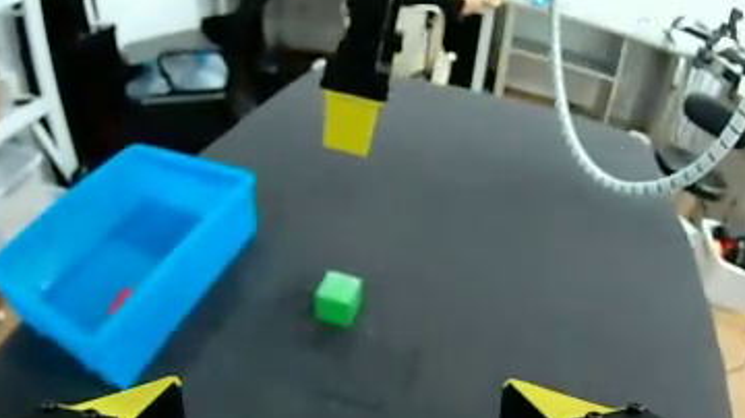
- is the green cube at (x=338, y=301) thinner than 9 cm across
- yes
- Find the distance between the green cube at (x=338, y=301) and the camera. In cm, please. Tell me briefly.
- The green cube at (x=338, y=301) lies at roughly 34.7 cm from the camera.
